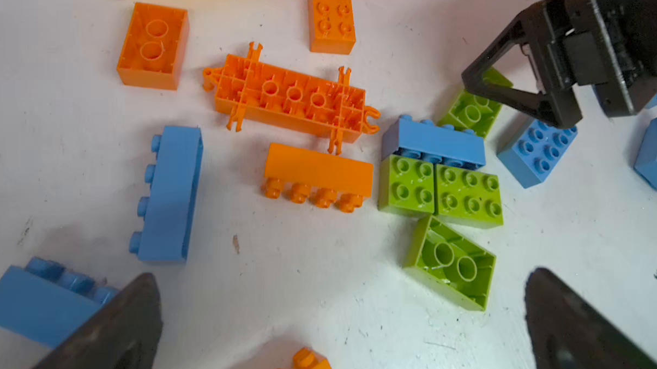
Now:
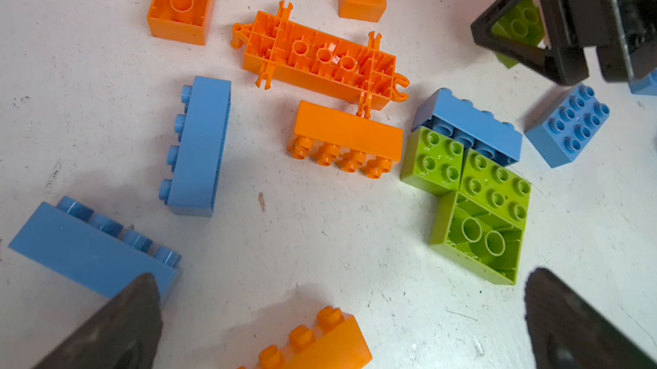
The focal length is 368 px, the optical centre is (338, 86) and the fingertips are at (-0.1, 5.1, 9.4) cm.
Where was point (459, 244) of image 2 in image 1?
[432, 268]
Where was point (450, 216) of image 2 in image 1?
[422, 242]
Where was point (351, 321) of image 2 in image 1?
[325, 363]
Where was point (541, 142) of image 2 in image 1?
[512, 164]
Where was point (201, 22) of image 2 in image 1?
[171, 68]
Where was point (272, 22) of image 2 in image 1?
[242, 64]
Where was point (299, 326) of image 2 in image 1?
out of view
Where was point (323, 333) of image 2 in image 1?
out of view
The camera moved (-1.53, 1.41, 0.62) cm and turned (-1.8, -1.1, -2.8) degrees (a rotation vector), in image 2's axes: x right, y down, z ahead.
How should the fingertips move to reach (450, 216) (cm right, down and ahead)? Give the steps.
Same point in image 1: (422, 242)
Lens distortion: small
Corrected for the turn = (422, 242) rotated by (1.8, 1.1, 2.8) degrees = (421, 233)
Shift in x = 421 − 450 = -29 px
Pixels from centre = 421 − 338 = 83 px
Depth = (focal length × move right − pixels from centre × move ahead) ÷ shift = (368 × (-1.53) − 83 × 0.62) ÷ (-29) = (-563.04 − 51.46) ÷ (-29) = -614.5 ÷ (-29) = 21.2 cm
Right of the camera ≈ 6.5 cm
Down from the camera ≈ 7.0 cm
Offset = (right, down, depth) − fingertips = (6.5, 7.0, 21.2) − (-0.1, 5.1, 9.4) = (6.6, 1.9, 11.8) cm
Is that point where the fingertips would close? no
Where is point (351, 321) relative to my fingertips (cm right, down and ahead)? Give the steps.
Same point in image 1: (325, 363)
Lens distortion: small
Corrected for the turn = (325, 363) rotated by (1.8, 1.1, 2.8) degrees = (319, 344)
Shift in x = 319 − 351 = -32 px
Pixels from centre = 319 − 338 = -19 px
Depth = (focal length × move right − pixels from centre × move ahead) ÷ shift = (368 × (-1.53) − (-19) × 0.62) ÷ (-32) = (-563.04 − (-11.78)) ÷ (-32) = -551.26 ÷ (-32) = 17.2 cm
Right of the camera ≈ 0.6 cm
Down from the camera ≈ 10.3 cm
Offset = (right, down, depth) − fingertips = (0.6, 10.3, 17.2) − (-0.1, 5.1, 9.4) = (0.7, 5.2, 7.8) cm
Is that point where the fingertips would close? no
